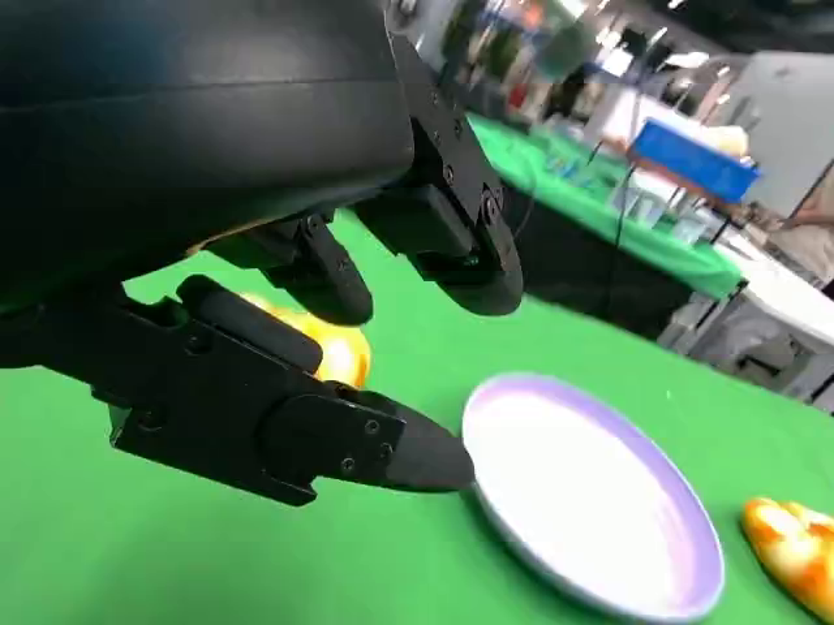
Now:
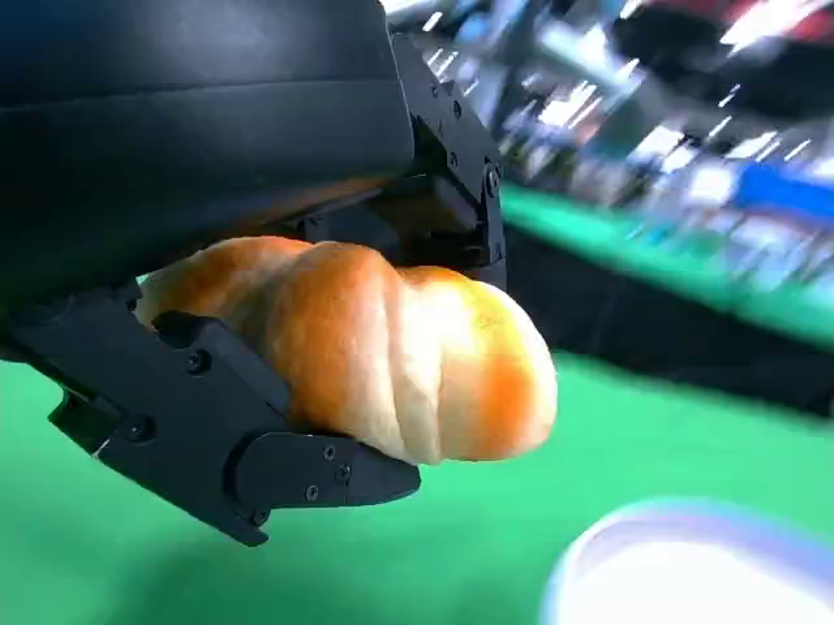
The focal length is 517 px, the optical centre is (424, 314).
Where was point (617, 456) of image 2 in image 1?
[510, 348]
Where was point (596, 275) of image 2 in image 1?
[518, 197]
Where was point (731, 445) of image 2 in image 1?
[584, 345]
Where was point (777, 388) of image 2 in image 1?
[637, 302]
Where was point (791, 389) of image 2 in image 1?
[647, 304]
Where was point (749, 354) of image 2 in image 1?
[623, 275]
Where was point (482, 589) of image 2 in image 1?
[430, 414]
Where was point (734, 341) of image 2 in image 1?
[614, 264]
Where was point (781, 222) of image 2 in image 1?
[669, 171]
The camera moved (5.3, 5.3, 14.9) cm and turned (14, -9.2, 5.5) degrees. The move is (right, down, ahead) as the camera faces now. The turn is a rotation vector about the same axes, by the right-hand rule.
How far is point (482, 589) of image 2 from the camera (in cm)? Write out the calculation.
Match in image 1: (430, 414)
Lens distortion: small
Without the rotation = (430, 414) rotated by (-14, 9.2, -5.5) degrees = (535, 552)
Disparity in x = 535 - 482 = 53 px
Pixels from centre = 535 - 424 = 111 px
Depth = (focal length * move right - pixels from centre * move ahead) / disparity = (517 * 5.3 - 111 * 14.9) / 53 = (2740.1 - 1653.9) / 53 = 1086.2 / 53 = 20.5 cm
